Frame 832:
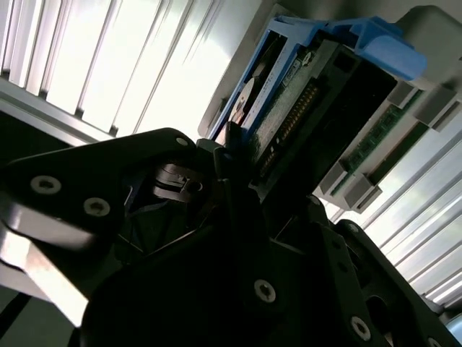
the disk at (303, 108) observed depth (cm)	11
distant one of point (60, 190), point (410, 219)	point (410, 219)
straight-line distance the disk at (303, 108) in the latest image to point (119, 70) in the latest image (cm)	24
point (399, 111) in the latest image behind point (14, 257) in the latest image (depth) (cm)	19
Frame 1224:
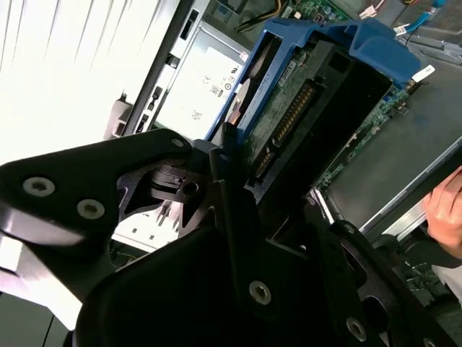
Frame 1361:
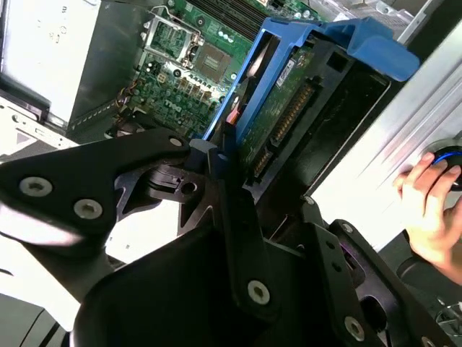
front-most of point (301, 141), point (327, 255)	point (327, 255)
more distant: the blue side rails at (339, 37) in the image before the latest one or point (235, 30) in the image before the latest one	point (235, 30) in the image before the latest one
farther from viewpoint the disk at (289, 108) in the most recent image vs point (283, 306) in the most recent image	disk at (289, 108) in the most recent image
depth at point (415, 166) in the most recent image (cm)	42
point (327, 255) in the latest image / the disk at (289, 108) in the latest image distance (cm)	6
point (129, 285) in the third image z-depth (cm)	6
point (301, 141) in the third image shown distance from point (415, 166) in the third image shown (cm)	39
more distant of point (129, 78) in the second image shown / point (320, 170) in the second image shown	point (129, 78) in the second image shown
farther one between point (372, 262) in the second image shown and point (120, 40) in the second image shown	point (120, 40) in the second image shown
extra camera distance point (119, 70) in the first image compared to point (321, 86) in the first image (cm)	18
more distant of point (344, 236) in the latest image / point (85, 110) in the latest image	point (85, 110) in the latest image
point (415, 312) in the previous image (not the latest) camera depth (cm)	9
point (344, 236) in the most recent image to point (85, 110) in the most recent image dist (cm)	31
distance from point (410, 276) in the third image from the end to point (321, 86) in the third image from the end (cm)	41
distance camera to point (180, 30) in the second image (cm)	26
